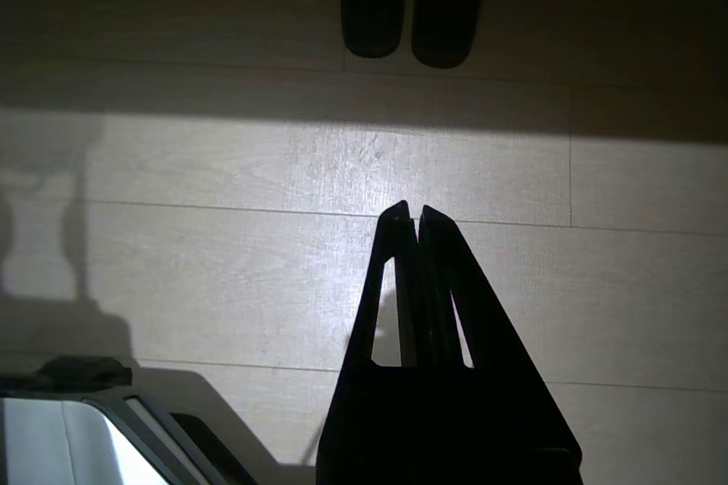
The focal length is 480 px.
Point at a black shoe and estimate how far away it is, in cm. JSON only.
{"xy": [381, 18], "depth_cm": 63.6}
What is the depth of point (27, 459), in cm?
34.5
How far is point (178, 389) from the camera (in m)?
0.590
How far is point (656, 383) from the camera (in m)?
0.593
